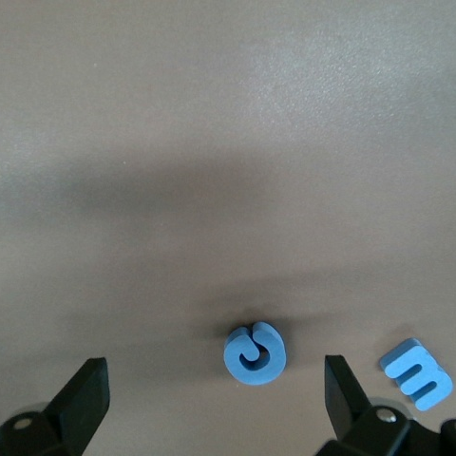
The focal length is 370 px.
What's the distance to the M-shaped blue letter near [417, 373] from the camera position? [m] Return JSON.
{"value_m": 0.192}
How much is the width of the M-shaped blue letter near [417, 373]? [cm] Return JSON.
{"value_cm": 2.5}
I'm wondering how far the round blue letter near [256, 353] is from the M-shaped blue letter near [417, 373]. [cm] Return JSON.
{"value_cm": 8.6}
